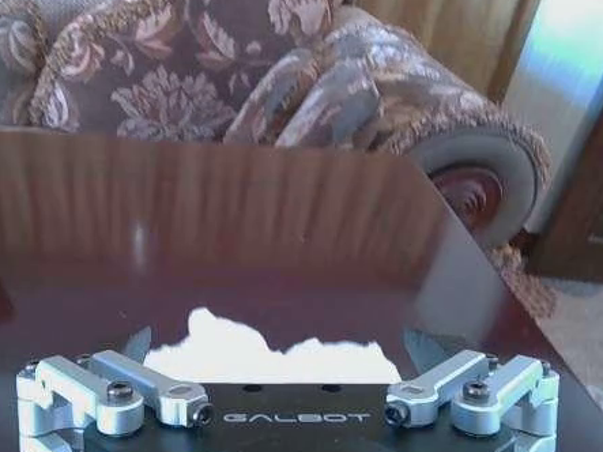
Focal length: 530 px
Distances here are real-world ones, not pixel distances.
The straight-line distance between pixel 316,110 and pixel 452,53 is 65 in.
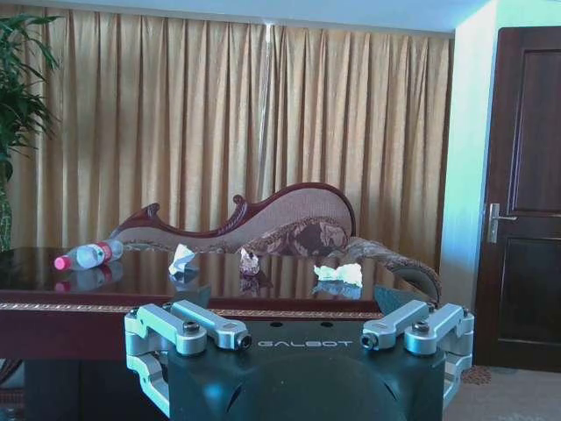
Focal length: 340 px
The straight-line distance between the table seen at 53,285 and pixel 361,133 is 102 in.
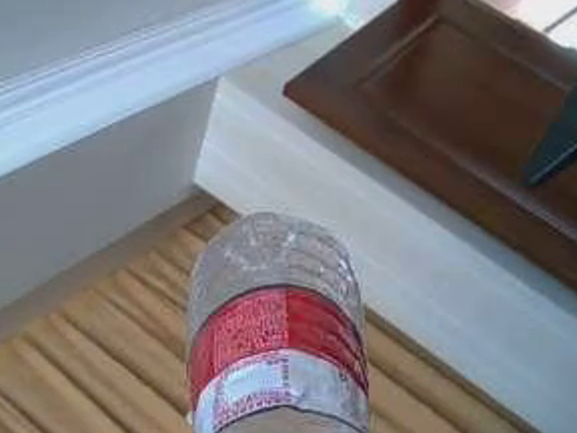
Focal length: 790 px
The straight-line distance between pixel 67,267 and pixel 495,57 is 59 in.
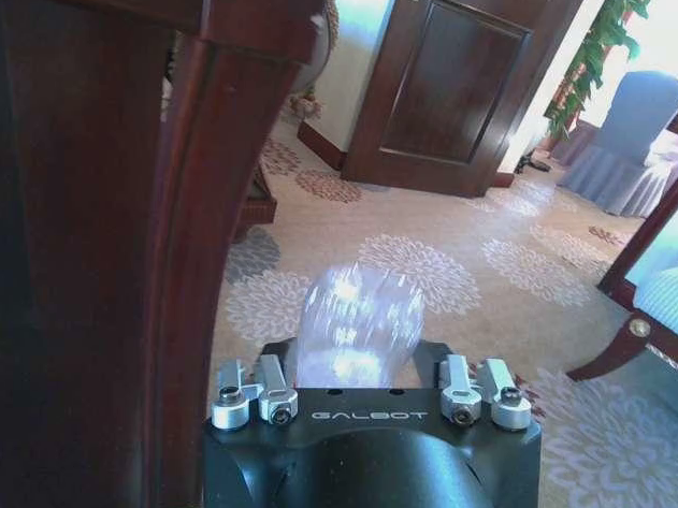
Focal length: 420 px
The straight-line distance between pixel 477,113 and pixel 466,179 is 14 in.
